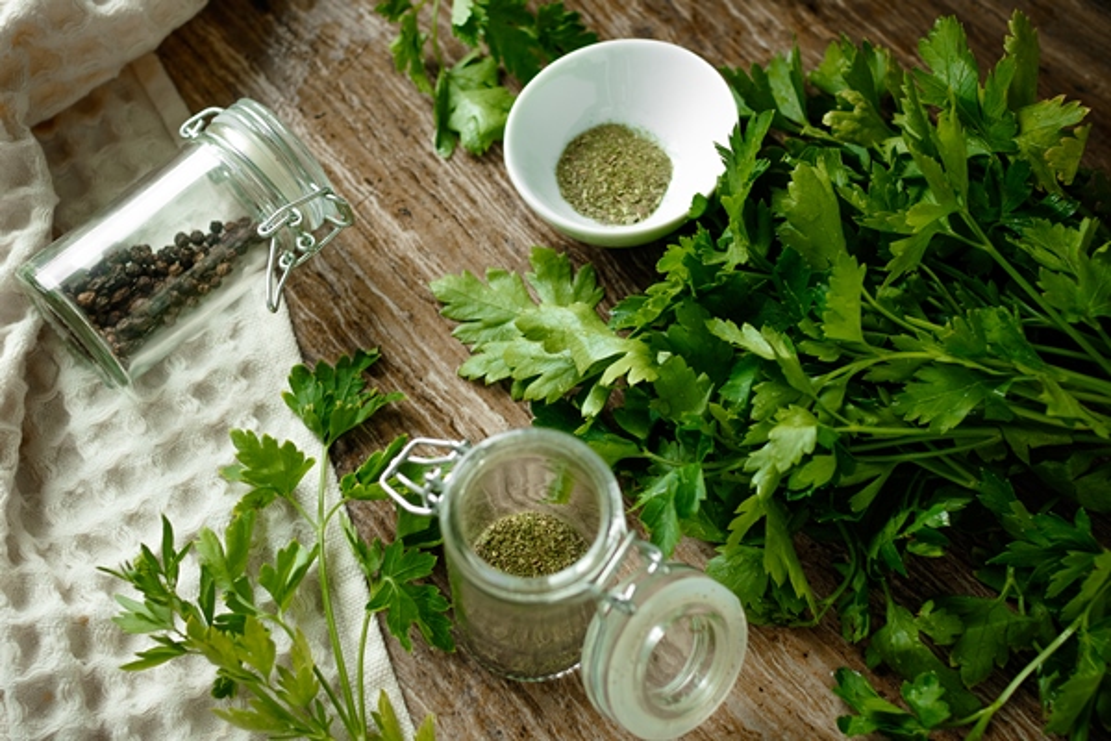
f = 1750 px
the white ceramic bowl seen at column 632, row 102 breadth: 7.6 cm
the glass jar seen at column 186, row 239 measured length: 9.5 cm
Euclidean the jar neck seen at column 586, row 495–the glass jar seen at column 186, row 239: 15.4 cm
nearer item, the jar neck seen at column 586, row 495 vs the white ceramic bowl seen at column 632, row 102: the jar neck
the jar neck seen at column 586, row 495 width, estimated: 5.0 cm
